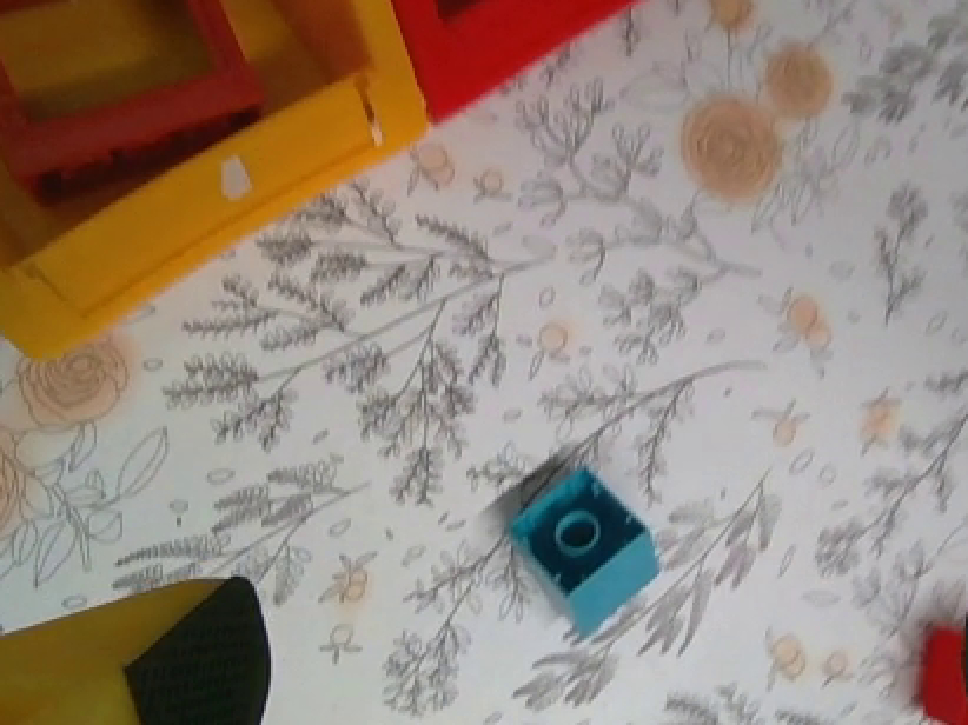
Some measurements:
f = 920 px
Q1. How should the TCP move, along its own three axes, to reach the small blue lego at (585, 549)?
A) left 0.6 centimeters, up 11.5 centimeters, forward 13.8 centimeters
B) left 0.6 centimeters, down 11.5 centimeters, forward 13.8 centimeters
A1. B

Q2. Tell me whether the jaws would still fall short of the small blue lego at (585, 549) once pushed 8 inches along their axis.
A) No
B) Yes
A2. A

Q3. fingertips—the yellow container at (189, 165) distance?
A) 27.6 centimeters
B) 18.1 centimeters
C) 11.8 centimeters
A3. B

